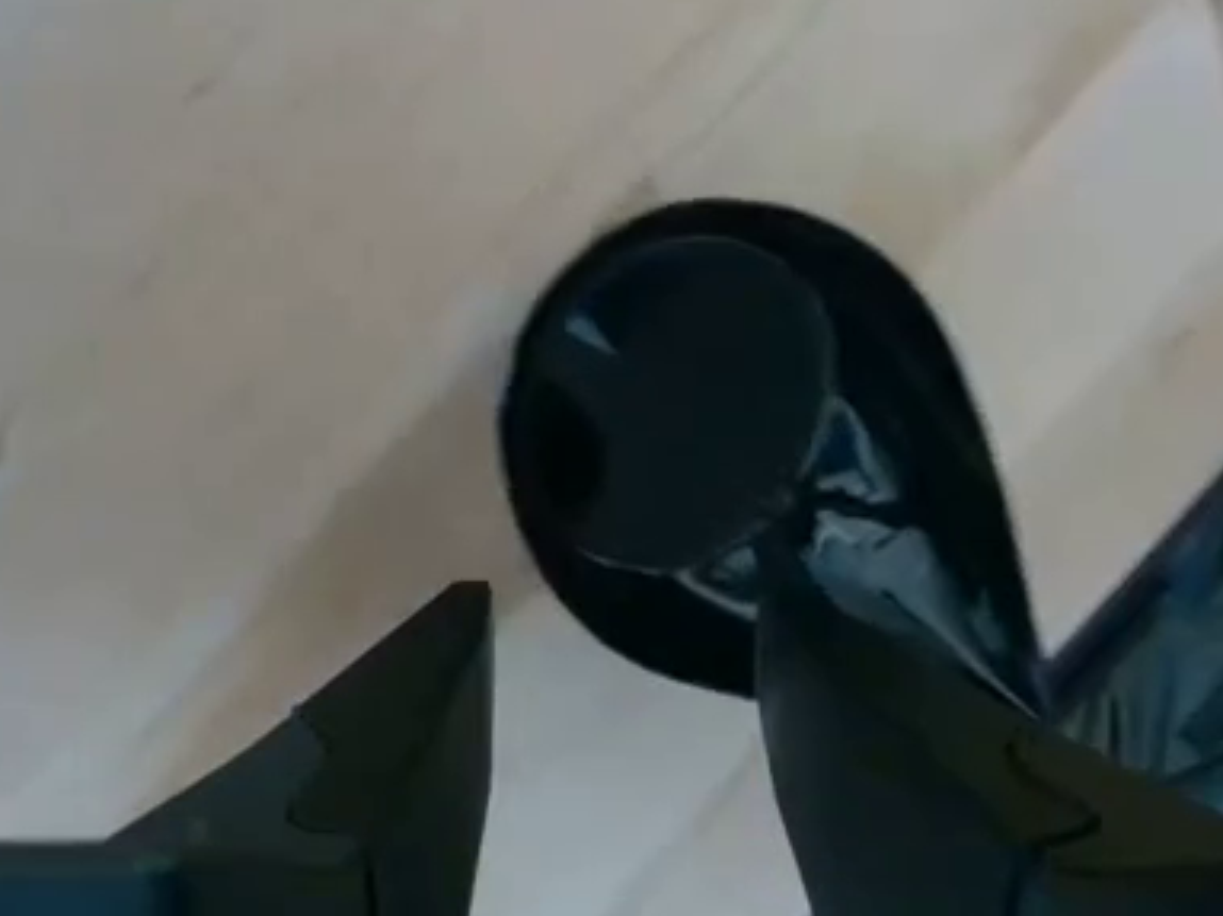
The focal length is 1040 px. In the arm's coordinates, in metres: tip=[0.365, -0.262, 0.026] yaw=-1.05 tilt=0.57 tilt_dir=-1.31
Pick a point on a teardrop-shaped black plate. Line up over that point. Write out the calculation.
Teardrop-shaped black plate: pixel (707, 422)
Where the gripper would land: (642, 638)
Gap right in the image ≈ 0.006 m
Gap up in the image ≈ 0.024 m
Image right, in the arm's axes = (cos(yaw), sin(yaw)) = (cos(-1.05), sin(-1.05)) = (0.498, -0.867)
Image up, in the arm's axes = (-sin(yaw), cos(yaw)) = (0.867, 0.498)
Move = gap right · image right + gap up · image up = 0.006 · (0.498, -0.867) + 0.024 · (0.867, 0.498) = (0.024, 0.007) m
New position = tip + move = (0.365, -0.262) + (0.024, 0.007) = (0.389, -0.255) m
Distance to move = √(0.024² + 0.007²) = 0.025 m
Lined up already (within 0.02 m)? 0.025 ≥ 0.02, so no
